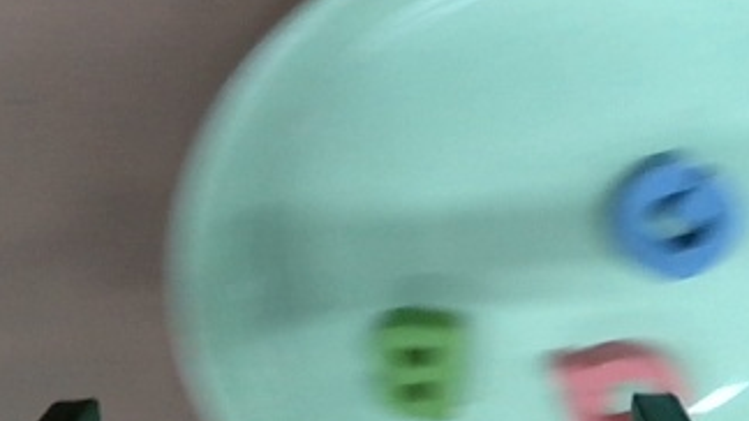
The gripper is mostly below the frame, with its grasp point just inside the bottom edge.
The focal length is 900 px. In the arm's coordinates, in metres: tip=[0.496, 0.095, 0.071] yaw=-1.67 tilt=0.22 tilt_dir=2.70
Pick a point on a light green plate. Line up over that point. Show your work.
Light green plate: at (424, 144)
Where the gripper would land: (401, 228)
Offset right in the picture ≈ 0.007 m
Offset up in the picture ≈ 0.024 m
Picture right, in the arm's axes = (cos(yaw), sin(yaw)) = (cos(-1.67), sin(-1.67)) = (-0.099, -0.995)
Picture up, in the arm's axes = (-sin(yaw), cos(yaw)) = (0.995, -0.099)
Move = offset right × picture right + offset up × picture up = 0.007 × (-0.099, -0.995) + 0.024 × (0.995, -0.099) = (0.023, -0.009) m
Target = tip + move = (0.496, 0.095) + (0.023, -0.009) = (0.519, 0.086) m
Distance to move = √(0.023² + (-0.009)²) = 0.025 m
Lined up already (within 0.02 m)? 0.025 ≥ 0.02, so no
